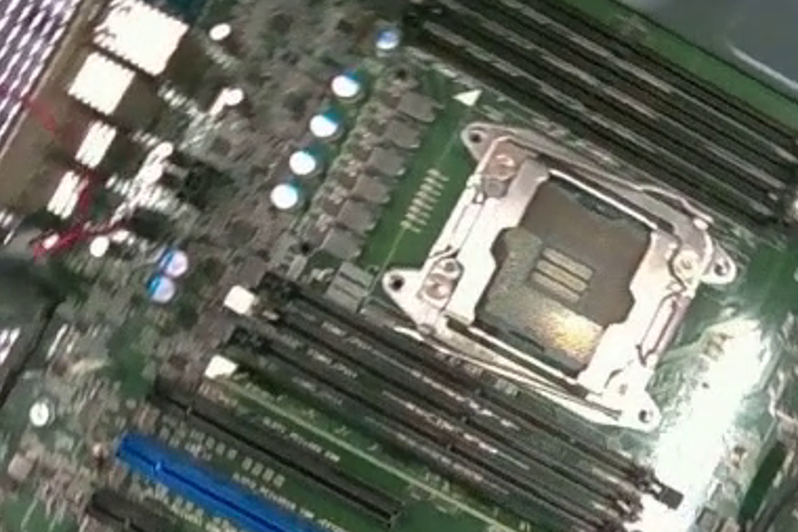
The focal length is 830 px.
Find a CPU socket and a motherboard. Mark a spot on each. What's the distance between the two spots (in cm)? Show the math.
CPU socket: pixel (563, 272), depth ≈ 27.9 cm
Motherboard: pixel (488, 282), depth ≈ 27.6 cm
Gap across the image ≈ 2.6 cm
Depth gap = 27.9 - 27.6 = 0.3 cm
Distance = √(gap across the image² + depth gap²) = √(2.6² + 0.3²) = 2.6 cm
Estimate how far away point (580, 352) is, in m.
0.277
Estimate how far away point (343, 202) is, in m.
0.276
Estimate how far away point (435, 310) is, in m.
0.276
